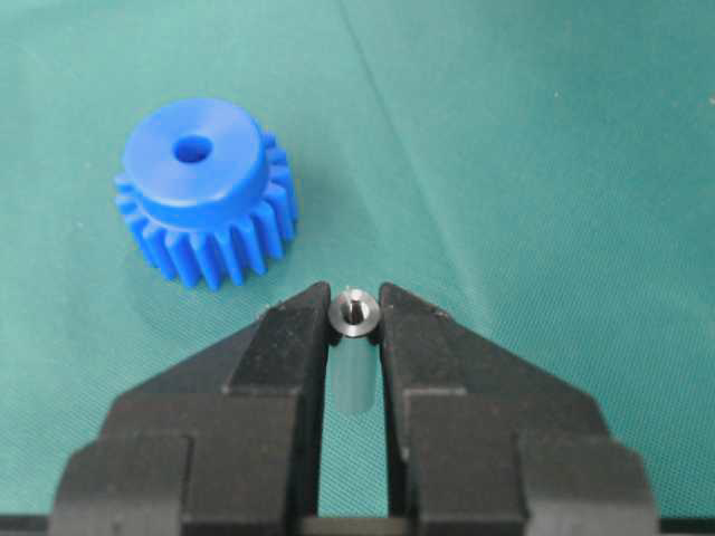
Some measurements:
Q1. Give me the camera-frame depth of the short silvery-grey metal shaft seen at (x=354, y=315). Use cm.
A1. 14.6 centimeters.

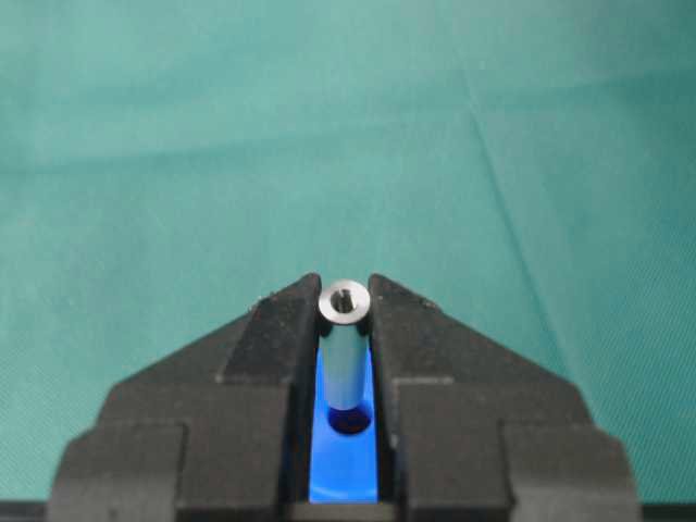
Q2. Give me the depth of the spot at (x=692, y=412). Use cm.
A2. 25.0 centimeters.

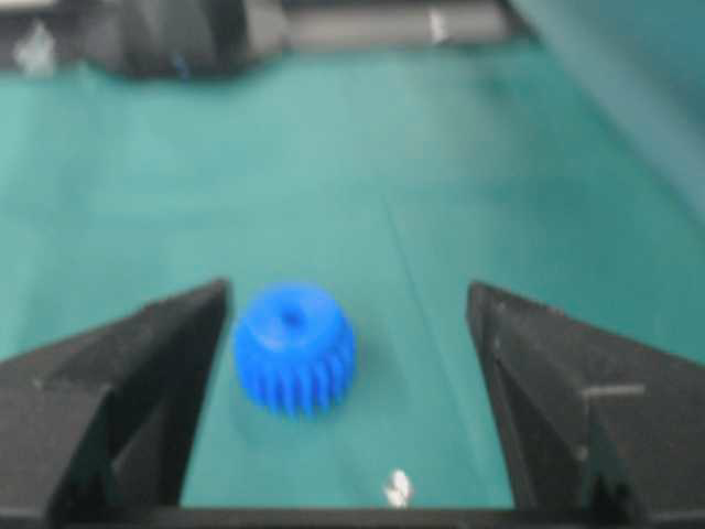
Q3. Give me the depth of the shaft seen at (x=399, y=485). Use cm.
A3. 30.5 centimeters.

